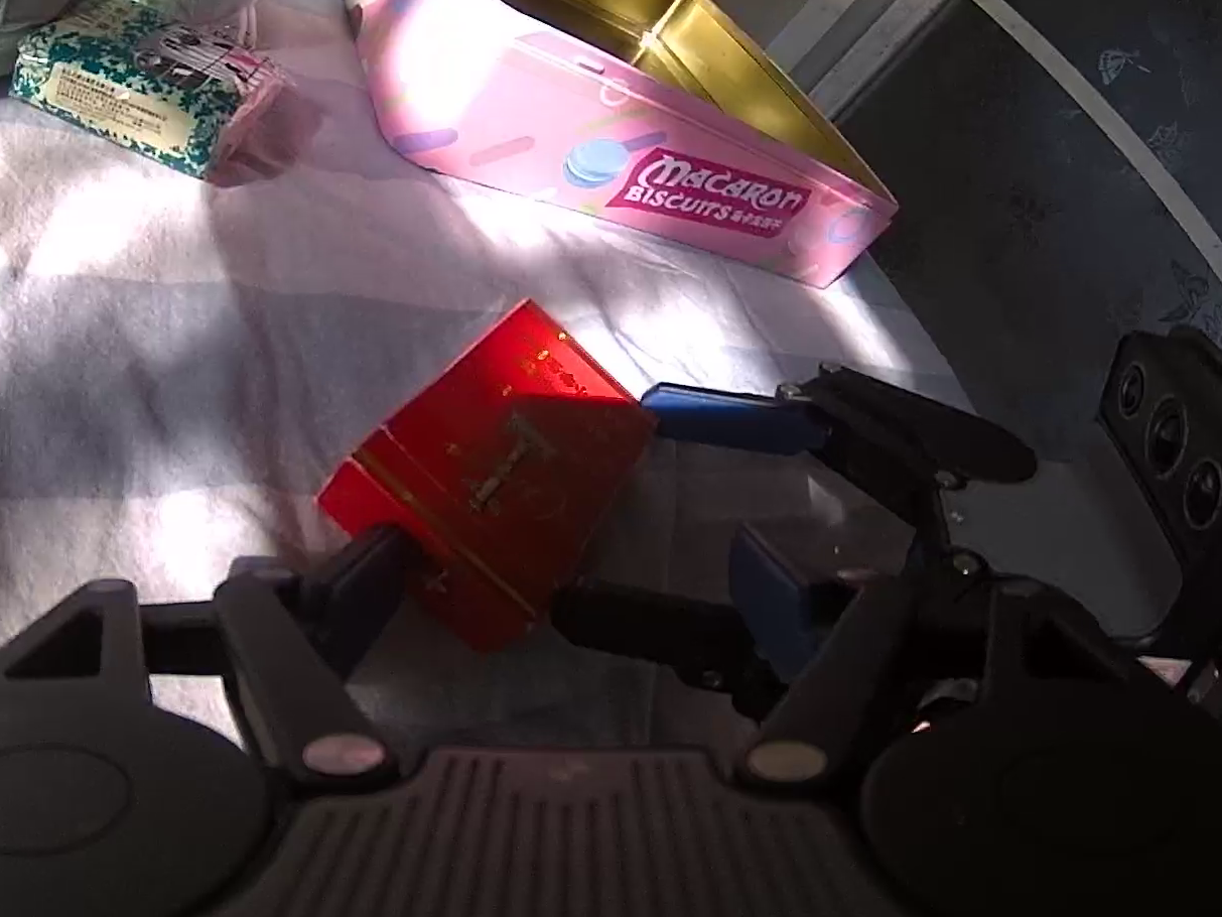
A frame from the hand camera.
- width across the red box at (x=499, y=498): 5.3 centimeters
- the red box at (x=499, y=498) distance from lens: 16.7 centimeters
